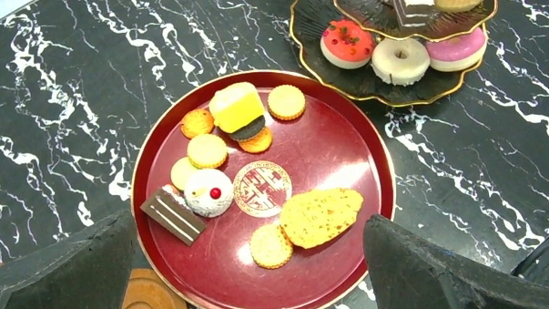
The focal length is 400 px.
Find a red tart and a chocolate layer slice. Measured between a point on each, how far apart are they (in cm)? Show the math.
Red tart: pixel (346, 42), depth ≈ 49.7 cm
Chocolate layer slice: pixel (171, 213), depth ≈ 43.5 cm
Offset in the image plane ≈ 29.5 cm
Depth offset = 49.7 − 43.5 = 6.2 cm
Straight-line distance = √(offset in the image plane² + depth offset²) = √(29.5² + 6.2²) = 30.1 cm
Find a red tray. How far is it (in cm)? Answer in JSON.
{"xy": [330, 149], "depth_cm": 48.5}
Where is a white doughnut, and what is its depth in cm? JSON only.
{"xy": [402, 57], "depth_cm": 49.4}
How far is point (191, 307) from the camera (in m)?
0.43
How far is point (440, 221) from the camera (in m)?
0.45
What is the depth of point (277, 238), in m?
0.44
